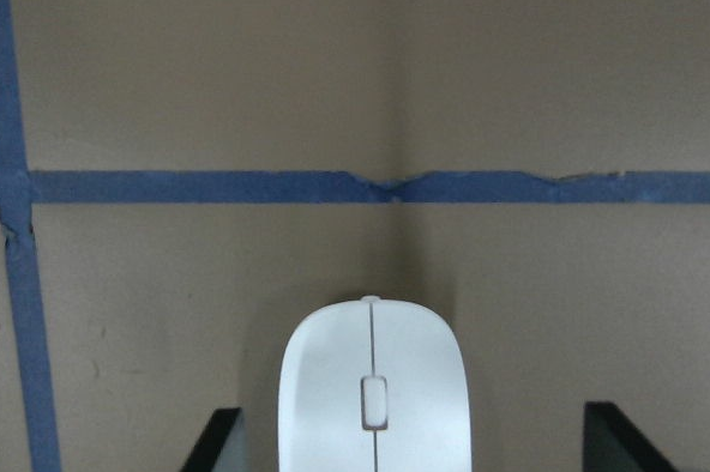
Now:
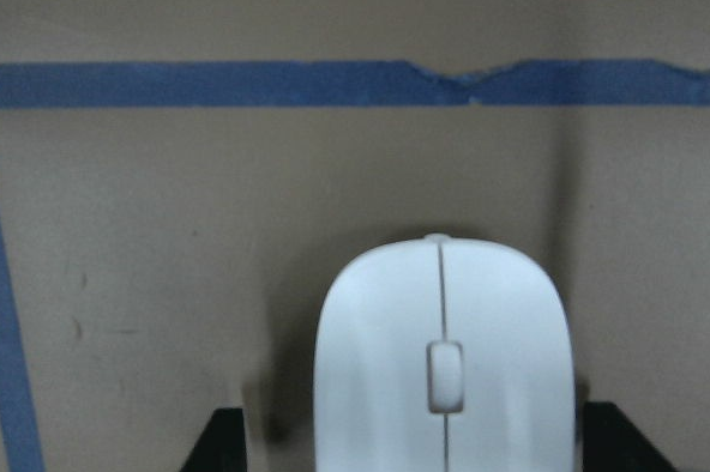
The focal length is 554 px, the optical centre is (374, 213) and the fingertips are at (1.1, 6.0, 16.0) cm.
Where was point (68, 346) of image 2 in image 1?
[88, 384]
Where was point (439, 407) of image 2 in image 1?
[370, 425]
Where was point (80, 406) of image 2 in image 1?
[95, 432]
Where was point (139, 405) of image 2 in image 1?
[142, 431]
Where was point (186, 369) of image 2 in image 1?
[180, 401]
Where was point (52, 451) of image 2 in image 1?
[70, 469]
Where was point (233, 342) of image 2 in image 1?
[217, 378]
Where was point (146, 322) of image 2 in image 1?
[150, 364]
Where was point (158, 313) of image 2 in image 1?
[160, 357]
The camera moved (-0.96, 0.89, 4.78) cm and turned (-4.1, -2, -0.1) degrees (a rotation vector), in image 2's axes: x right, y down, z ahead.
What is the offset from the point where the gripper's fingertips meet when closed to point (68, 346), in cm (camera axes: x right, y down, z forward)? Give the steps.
In image 1: (88, 384)
Lens distortion: small
Corrected for the turn = (88, 384) rotated by (4.1, 2, 0.1) degrees = (117, 338)
Parallax in x = 117 - 68 = 49 px
Pixels from centre = 117 - 374 = -257 px
Depth = (focal length × move right - pixels from centre × move ahead) / parallax = (554 × (-0.96) - (-257) × 4.78) / 49 = (-531.84 - (-1228.46)) / 49 = 696.62 / 49 = 14.2 cm
Right of the camera = (x - centre x) × depth / focal length = (68 - 374) × 14.2 / 554 = -7.8 cm
Down from the camera = (y - centre y) × depth / focal length = (346 - 213) × 14.2 / 554 = 3.4 cm
Offset = (right, down, depth) - fingertips = (-7.8, 3.4, 14.2) - (1.1, 6.0, 16.0) = (-8.9, -2.6, -1.8) cm
Between the fingers? no
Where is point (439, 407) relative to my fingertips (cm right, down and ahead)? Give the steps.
In image 1: (370, 425)
Lens distortion: small
Corrected for the turn = (370, 425) rotated by (4.1, 2, 0.1) degrees = (389, 381)
Parallax in x = 389 - 439 = -50 px
Pixels from centre = 389 - 374 = 15 px
Depth = (focal length × move right - pixels from centre × move ahead) / parallax = (554 × (-0.96) - 15 × 4.78) / (-50) = (-531.84 - 71.7) / (-50) = -603.54 / (-50) = 12.1 cm
Right of the camera = (x - centre x) × depth / focal length = (439 - 374) × 12.1 / 554 = 1.4 cm
Down from the camera = (y - centre y) × depth / focal length = (407 - 213) × 12.1 / 554 = 4.2 cm
Offset = (right, down, depth) - fingertips = (1.4, 4.2, 12.1) - (1.1, 6.0, 16.0) = (0.3, -1.8, -3.9) cm
Between the fingers? no
